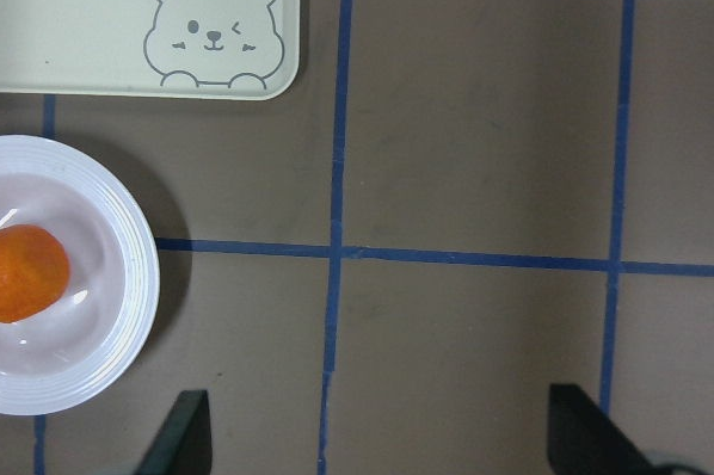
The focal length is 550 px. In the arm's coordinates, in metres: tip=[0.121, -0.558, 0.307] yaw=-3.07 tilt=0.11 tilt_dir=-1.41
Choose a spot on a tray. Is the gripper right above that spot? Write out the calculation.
Tray: at (177, 5)
Spot straight below the gripper: (354, 273)
Error right in the image ~ -0.144 m
Error up in the image ~ 0.229 m
Image right, in the arm's axes = (cos(yaw), sin(yaw)) = (cos(-3.07), sin(-3.07)) = (-0.997, -0.072)
Image up, in the arm's axes = (-sin(yaw), cos(yaw)) = (0.072, -0.997)
Move = error right * image right + error up * image up = -0.144 * (-0.997, -0.072) + 0.229 * (0.072, -0.997) = (0.160, -0.218) m
New position = tip + move = (0.121, -0.558) + (0.160, -0.218) = (0.281, -0.776) m
Length of the move = sqrt(0.160**2 + (-0.218)**2) = 0.270 m
Lined up (within 0.02 m)? 0.270 >= 0.02, so no
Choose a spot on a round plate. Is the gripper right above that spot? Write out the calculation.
Round plate: at (43, 363)
Spot straight below the gripper: (354, 273)
Error right in the image ~ -0.261 m
Error up in the image ~ -0.069 m
Image right, in the arm's axes = (cos(yaw), sin(yaw)) = (cos(-3.07), sin(-3.07)) = (-0.997, -0.072)
Image up, in the arm's axes = (-sin(yaw), cos(yaw)) = (0.072, -0.997)
Move = error right * image right + error up * image up = -0.261 * (-0.997, -0.072) + (-0.069) * (0.072, -0.997) = (0.255, 0.088) m
New position = tip + move = (0.121, -0.558) + (0.255, 0.088) = (0.376, -0.470) m
Length of the move = sqrt(0.255**2 + 0.088**2) = 0.270 m
Lined up (within 0.02 m)? 0.270 >= 0.02, so no
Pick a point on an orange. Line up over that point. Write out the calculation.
Orange: at (12, 273)
Spot straight below the gripper: (354, 273)
Error right in the image ~ -0.252 m
Error up in the image ~ 0.012 m
Image right, in the arm's axes = (cos(yaw), sin(yaw)) = (cos(-3.07), sin(-3.07)) = (-0.997, -0.072)
Image up, in the arm's axes = (-sin(yaw), cos(yaw)) = (0.072, -0.997)
Move = error right * image right + error up * image up = -0.252 * (-0.997, -0.072) + 0.012 * (0.072, -0.997) = (0.252, 0.006) m
New position = tip + move = (0.121, -0.558) + (0.252, 0.006) = (0.373, -0.552) m
Length of the move = sqrt(0.252**2 + 0.006**2) = 0.252 m
Already lined up (within 0.02 m)? 0.252 >= 0.02, so no
